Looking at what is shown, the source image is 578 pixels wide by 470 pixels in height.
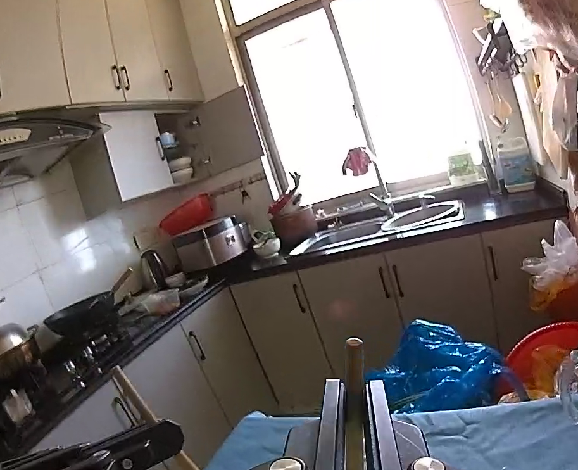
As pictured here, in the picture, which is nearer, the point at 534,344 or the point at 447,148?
the point at 534,344

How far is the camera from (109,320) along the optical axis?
137.1cm

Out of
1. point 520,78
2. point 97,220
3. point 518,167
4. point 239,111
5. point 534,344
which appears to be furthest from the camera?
point 239,111

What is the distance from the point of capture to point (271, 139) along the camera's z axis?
2.17 m

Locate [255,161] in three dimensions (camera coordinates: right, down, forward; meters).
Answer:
(-0.191, -0.407, 2.142)

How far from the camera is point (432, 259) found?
4.432ft

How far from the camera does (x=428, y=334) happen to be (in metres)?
0.90

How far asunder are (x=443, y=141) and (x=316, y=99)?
2.327 ft

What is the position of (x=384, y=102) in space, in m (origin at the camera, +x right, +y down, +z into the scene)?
(0.469, -0.697, 1.892)

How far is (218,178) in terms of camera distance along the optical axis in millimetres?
2247

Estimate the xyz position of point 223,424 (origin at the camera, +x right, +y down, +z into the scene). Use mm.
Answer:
(-294, 773, 1471)

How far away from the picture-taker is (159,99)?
1.81 metres

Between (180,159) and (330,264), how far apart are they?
3.658ft

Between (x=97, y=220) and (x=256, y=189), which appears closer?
(x=97, y=220)

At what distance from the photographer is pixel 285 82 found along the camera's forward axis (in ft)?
6.83

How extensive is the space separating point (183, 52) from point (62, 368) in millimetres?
1763

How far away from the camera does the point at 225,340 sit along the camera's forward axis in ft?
5.36

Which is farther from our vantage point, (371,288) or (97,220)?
(97,220)

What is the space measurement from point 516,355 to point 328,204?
1473 millimetres

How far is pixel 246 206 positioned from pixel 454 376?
169.5 centimetres

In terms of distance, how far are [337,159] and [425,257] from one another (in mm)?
892

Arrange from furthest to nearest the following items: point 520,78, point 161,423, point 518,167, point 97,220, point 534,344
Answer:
point 97,220 → point 518,167 → point 520,78 → point 534,344 → point 161,423

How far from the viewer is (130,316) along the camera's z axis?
152.6 cm
